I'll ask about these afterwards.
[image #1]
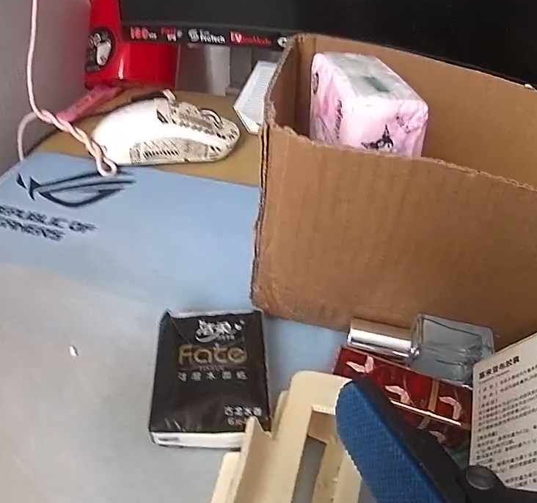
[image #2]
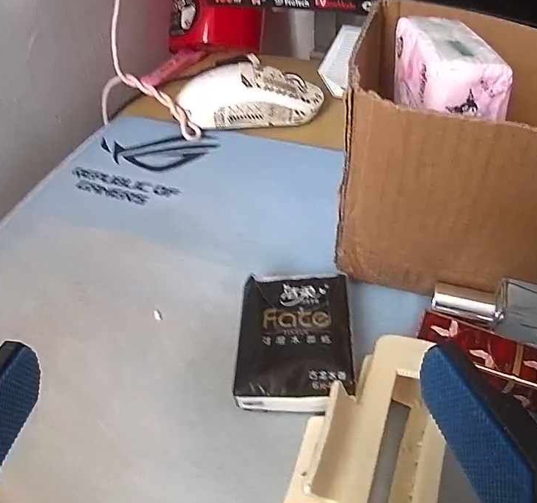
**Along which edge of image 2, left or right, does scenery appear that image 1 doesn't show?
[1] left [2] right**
[1] left

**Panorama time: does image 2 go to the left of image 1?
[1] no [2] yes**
[2] yes

